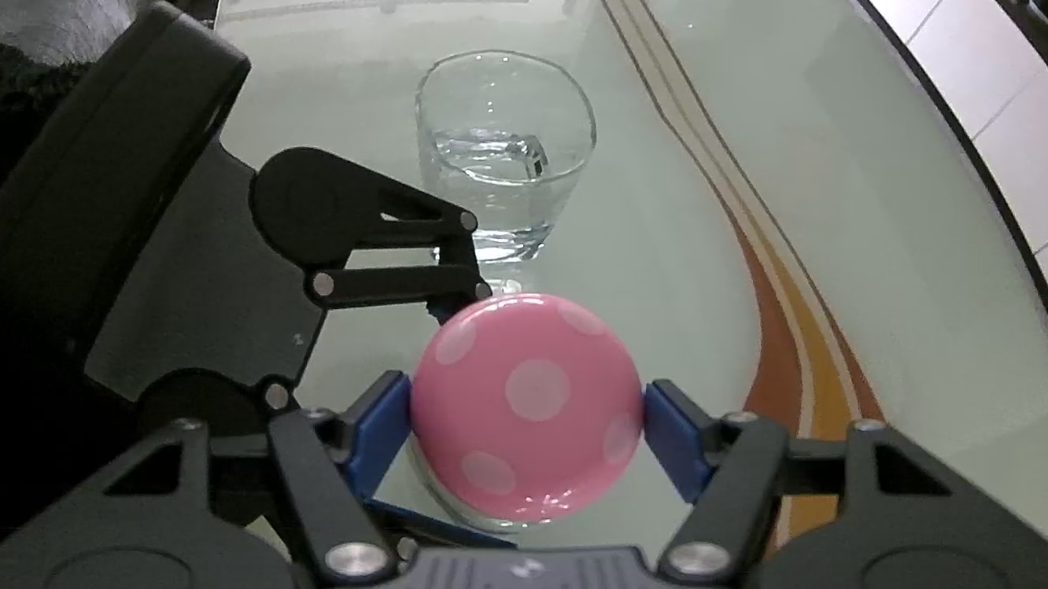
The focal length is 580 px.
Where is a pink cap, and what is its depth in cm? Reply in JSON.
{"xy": [525, 399], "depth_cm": 14.8}
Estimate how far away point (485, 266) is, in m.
0.40
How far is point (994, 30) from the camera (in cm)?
159.8
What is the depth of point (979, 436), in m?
0.41
